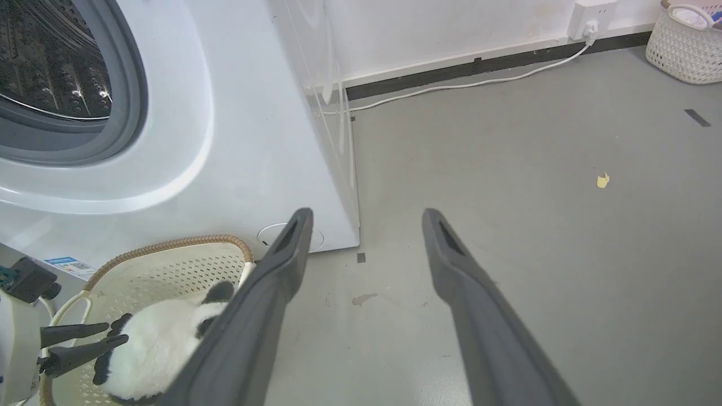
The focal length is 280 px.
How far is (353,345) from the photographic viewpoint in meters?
0.450

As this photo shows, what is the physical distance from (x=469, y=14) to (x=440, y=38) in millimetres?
85

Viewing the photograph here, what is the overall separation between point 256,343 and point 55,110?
0.565 metres

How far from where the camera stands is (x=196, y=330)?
404 millimetres

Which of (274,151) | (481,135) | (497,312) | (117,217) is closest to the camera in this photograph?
(497,312)

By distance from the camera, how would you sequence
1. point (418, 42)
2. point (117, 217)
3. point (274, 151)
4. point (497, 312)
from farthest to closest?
point (418, 42), point (117, 217), point (274, 151), point (497, 312)

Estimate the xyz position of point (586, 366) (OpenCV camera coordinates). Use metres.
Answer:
(0.322, 0.234, 0.372)

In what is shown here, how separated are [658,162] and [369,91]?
711 millimetres

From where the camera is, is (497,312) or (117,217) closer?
(497,312)

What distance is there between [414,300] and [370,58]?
0.657 m

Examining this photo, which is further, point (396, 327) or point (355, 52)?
point (355, 52)

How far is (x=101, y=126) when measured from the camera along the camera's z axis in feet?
1.245

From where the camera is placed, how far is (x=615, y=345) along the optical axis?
380 millimetres

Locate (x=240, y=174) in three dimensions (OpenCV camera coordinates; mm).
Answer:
(-150, -34, 350)

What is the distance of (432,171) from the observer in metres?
0.638

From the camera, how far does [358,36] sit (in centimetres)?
73.5

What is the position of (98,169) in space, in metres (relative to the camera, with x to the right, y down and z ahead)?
(-0.347, -0.042, 0.356)

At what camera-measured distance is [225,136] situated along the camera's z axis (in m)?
0.302

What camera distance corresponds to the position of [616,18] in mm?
710

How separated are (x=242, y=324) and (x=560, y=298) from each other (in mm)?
524

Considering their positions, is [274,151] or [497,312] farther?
[274,151]

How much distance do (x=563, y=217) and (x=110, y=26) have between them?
0.691 metres

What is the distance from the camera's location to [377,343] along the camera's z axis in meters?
0.446
